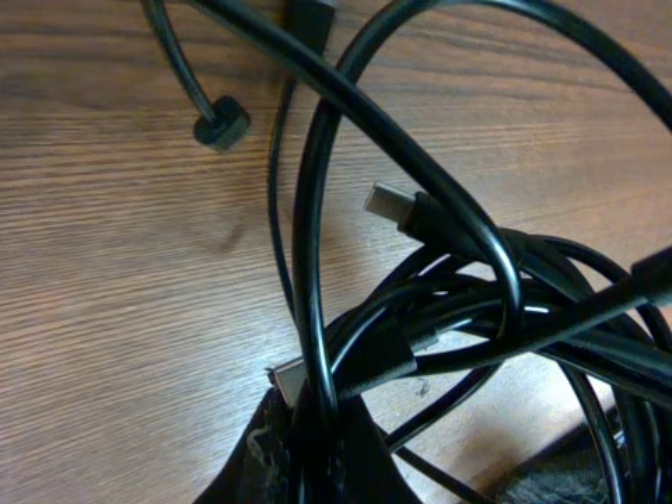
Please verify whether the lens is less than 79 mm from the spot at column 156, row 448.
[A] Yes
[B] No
B

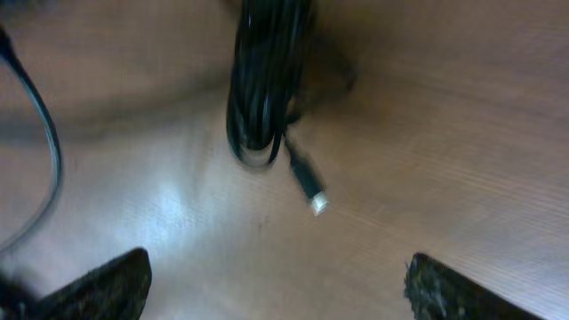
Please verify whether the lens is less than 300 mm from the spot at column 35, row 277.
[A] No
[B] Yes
A

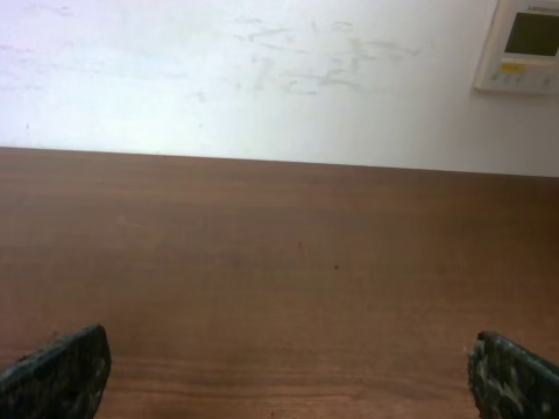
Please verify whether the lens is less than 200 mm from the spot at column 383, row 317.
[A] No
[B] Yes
A

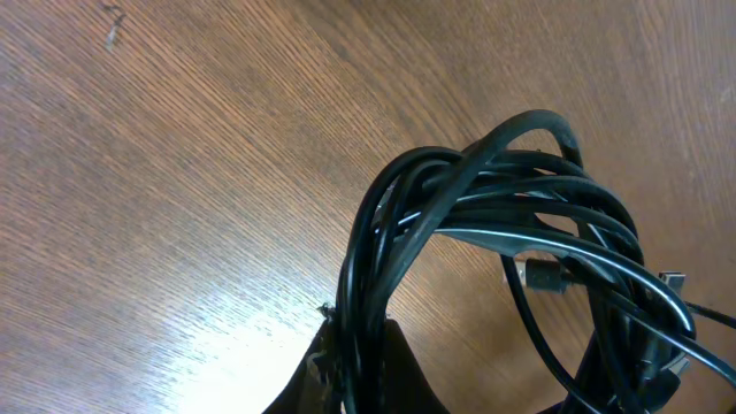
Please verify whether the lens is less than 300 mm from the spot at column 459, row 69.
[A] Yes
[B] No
A

